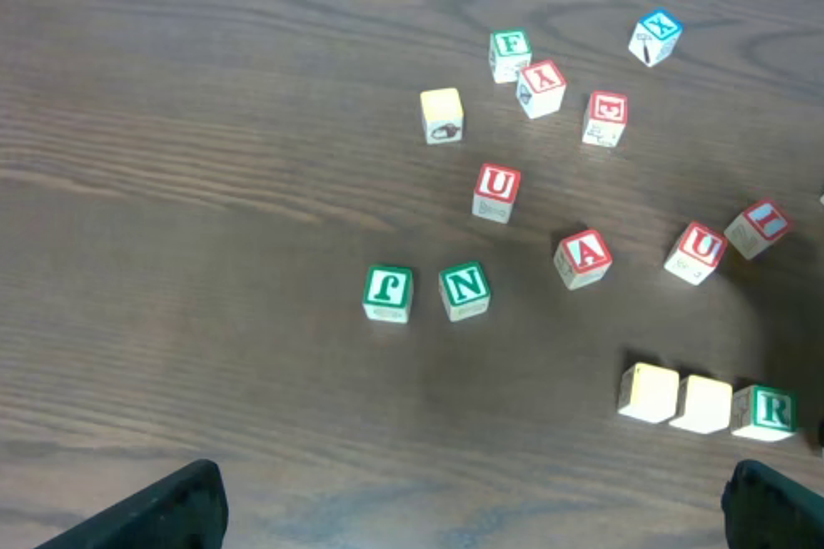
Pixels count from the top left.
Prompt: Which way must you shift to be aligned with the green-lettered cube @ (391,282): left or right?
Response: Left

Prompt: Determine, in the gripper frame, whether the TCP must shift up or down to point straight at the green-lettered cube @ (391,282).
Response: Down

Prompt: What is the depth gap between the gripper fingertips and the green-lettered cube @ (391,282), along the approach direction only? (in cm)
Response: 27.2 cm

